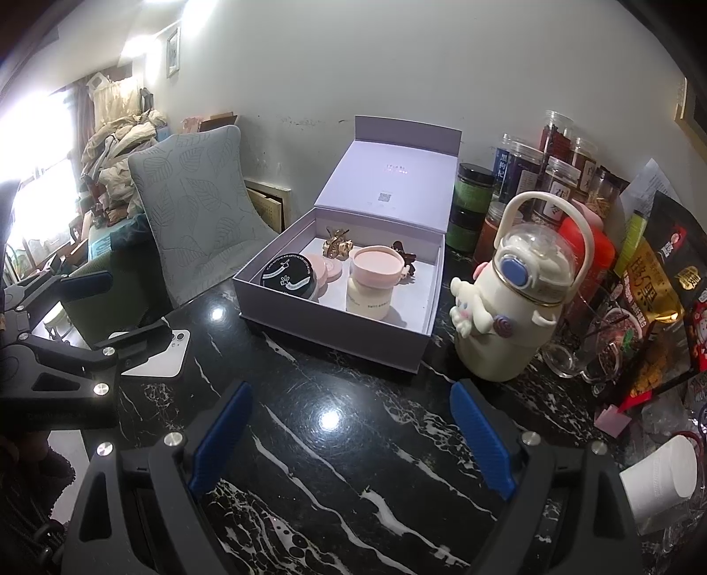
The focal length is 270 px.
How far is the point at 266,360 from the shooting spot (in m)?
0.280

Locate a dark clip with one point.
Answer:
(406, 257)

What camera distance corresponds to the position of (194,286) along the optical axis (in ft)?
2.447

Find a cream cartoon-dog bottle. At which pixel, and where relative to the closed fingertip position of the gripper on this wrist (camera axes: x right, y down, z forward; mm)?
(517,309), offset (139, -34, 70)

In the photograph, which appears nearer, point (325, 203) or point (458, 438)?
point (458, 438)

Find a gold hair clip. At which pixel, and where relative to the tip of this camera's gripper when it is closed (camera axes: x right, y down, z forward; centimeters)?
(337, 247), offset (-2.3, -12.6, 28.1)

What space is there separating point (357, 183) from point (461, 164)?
190 millimetres

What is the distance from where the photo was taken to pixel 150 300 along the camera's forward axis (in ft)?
2.861

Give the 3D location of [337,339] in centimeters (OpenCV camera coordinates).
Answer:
(-1.5, 3.5, 28.6)

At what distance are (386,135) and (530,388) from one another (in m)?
0.528

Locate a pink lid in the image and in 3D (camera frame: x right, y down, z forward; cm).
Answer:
(376, 283), at (2.6, -2.4, 28.5)

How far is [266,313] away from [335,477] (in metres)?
0.191

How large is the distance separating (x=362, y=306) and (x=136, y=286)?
970 mm

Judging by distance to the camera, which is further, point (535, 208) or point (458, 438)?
point (535, 208)

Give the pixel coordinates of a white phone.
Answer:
(157, 358)

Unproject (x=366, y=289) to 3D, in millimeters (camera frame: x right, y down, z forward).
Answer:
(16, -19, 294)

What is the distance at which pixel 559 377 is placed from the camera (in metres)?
0.271

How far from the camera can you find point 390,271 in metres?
0.284

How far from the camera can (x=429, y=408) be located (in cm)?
24.8

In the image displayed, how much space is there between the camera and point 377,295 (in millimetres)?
295

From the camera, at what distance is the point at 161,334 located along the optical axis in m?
0.128

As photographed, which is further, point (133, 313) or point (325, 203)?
point (133, 313)

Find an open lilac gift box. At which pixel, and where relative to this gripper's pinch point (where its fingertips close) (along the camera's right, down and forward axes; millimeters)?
[327,339], offset (-27, -1, 162)
